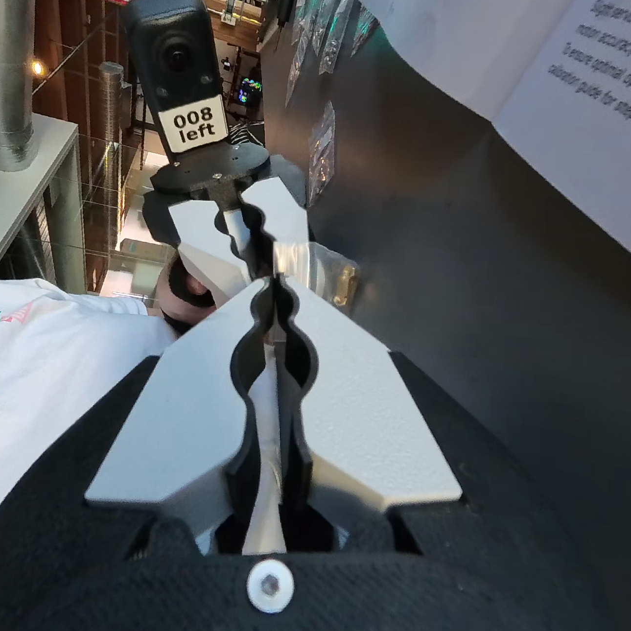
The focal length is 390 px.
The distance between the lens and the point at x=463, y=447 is 0.076m.
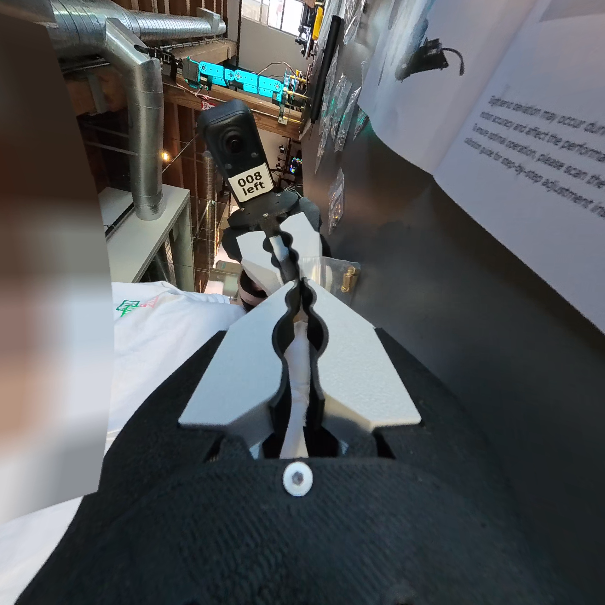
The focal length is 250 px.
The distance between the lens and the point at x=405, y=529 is 0.044m.
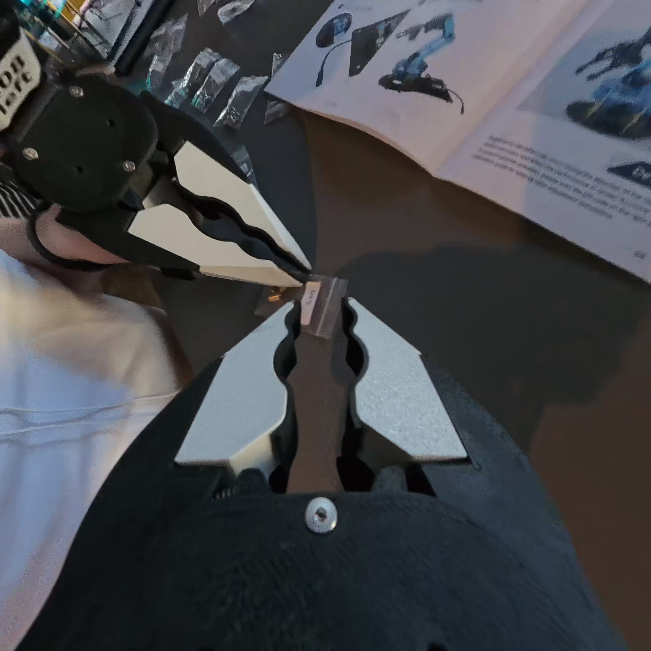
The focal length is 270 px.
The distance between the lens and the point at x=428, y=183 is 0.171m.
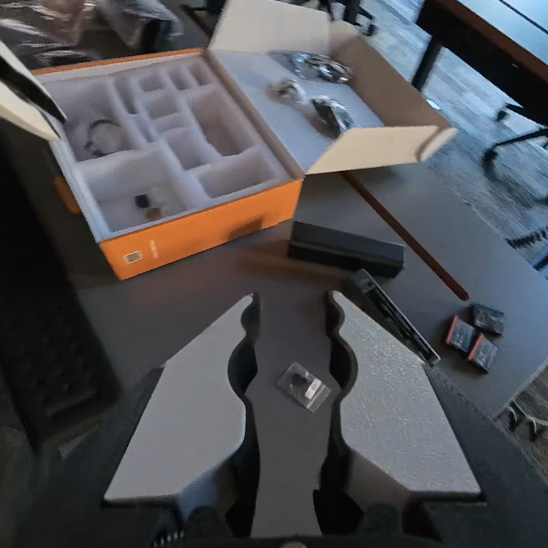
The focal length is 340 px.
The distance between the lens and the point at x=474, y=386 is 0.463m.
